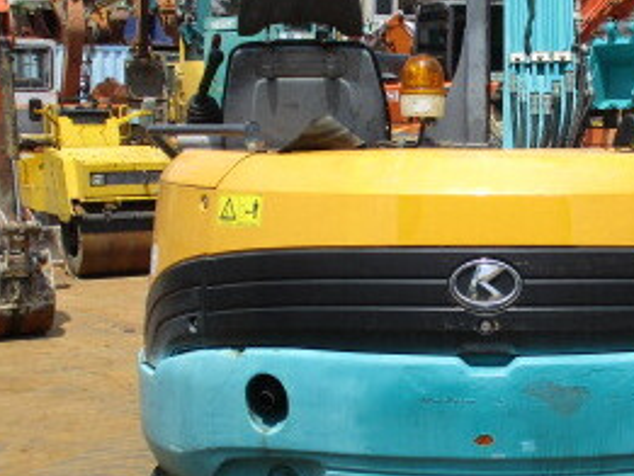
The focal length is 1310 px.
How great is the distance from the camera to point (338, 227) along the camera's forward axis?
2.96 meters

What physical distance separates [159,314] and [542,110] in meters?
1.67

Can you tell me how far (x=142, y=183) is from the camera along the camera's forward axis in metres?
12.7

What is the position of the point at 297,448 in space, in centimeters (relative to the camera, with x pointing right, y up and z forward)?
(-4, -48, 299)

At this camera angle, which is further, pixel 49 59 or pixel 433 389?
pixel 49 59

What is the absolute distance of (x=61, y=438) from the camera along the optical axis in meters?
6.65

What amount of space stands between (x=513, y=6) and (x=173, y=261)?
1.70 meters

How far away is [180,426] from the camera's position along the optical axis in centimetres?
320

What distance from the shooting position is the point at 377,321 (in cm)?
291

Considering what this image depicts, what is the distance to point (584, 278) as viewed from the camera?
112 inches

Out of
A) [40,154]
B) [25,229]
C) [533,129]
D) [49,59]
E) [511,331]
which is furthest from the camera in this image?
[49,59]

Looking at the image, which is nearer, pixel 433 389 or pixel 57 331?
pixel 433 389

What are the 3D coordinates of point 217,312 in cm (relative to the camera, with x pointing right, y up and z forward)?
(-23, -18, 314)

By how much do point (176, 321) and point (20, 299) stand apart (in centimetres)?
633

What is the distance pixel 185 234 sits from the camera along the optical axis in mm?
3282

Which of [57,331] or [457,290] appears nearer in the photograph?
[457,290]

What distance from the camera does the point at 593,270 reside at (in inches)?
113

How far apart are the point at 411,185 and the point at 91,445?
3.96m

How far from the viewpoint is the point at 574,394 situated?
111 inches

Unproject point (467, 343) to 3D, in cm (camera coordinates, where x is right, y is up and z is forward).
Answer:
(33, -23, 286)

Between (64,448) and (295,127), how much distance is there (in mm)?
2483

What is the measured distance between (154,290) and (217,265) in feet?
1.21

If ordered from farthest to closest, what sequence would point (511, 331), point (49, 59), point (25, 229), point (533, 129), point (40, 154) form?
point (49, 59), point (40, 154), point (25, 229), point (533, 129), point (511, 331)
